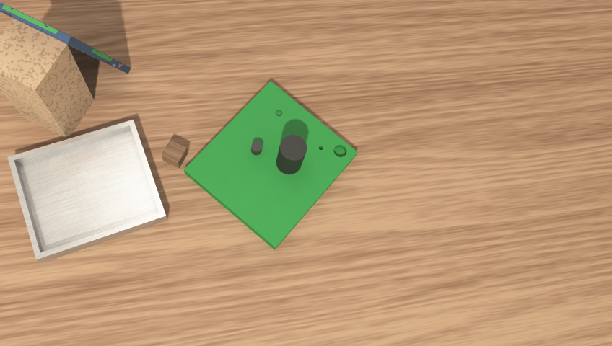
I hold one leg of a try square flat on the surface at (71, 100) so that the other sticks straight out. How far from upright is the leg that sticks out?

90 deg

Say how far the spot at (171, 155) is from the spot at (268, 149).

0.106 metres

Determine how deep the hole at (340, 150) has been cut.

0.009 metres

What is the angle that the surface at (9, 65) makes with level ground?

0 deg

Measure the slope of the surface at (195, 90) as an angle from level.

0 deg

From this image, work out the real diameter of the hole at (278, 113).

0.008 metres

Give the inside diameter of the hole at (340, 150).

0.015 metres

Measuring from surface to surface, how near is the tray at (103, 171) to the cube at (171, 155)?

0.016 metres

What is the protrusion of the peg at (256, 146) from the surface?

0.012 metres

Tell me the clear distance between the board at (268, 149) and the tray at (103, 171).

0.034 metres

